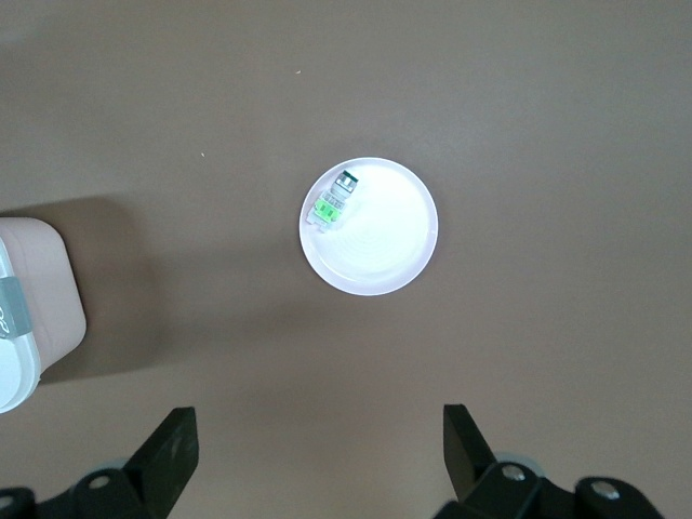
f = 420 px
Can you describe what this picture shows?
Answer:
A small clear item with a green band sits on a round white dish on a plain grey-brown surface, with a pale container at the left edge and two black gripper fingers at the bottom.
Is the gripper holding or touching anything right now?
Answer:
No, the gripper's fingers are open and nothing is between them.
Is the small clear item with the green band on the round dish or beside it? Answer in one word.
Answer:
On
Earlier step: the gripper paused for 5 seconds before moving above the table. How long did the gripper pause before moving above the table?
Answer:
5 seconds
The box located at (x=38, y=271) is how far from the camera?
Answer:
Estimated at 50.5 cm.
